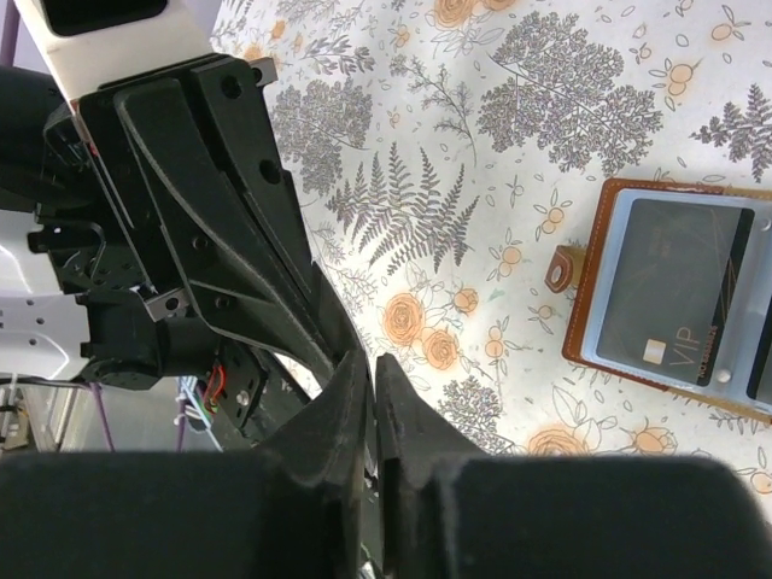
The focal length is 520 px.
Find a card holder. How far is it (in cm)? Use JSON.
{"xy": [699, 282], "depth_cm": 24.8}
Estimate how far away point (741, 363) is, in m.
0.24
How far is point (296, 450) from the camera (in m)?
0.08
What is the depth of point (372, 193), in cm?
42.5
